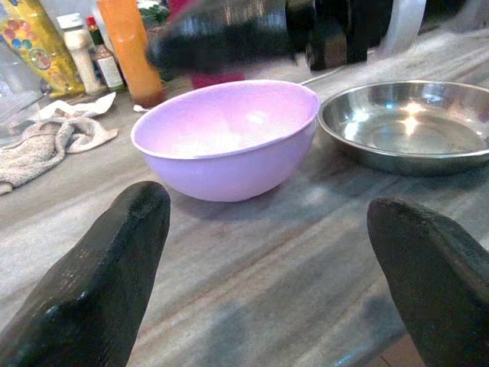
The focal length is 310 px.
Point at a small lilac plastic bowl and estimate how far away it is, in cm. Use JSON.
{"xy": [229, 137], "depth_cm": 29.3}
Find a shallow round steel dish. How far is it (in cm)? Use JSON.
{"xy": [409, 126], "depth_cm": 28.2}
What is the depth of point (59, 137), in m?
0.36
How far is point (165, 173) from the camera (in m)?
0.20
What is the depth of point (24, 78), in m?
0.55
